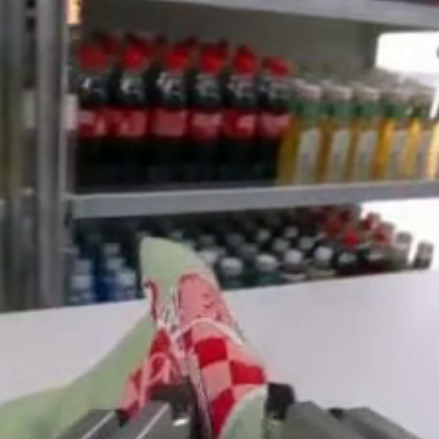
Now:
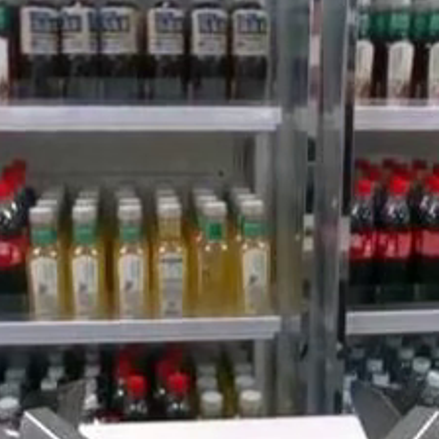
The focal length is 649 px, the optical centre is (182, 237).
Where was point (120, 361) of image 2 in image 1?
out of view
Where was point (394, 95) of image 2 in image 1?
out of view
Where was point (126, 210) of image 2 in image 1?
out of view
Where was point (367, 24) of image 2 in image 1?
out of view
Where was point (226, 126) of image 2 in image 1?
out of view
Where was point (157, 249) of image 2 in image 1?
out of view
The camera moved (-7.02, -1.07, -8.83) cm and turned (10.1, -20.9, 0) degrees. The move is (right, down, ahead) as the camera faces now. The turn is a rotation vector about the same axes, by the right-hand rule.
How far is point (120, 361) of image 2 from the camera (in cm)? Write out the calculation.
In image 1: out of view, so can't triangulate
Estimated depth: about 121.5 cm
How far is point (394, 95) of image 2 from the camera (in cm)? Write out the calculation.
In image 1: out of view, so can't triangulate
Estimated depth: about 113.3 cm
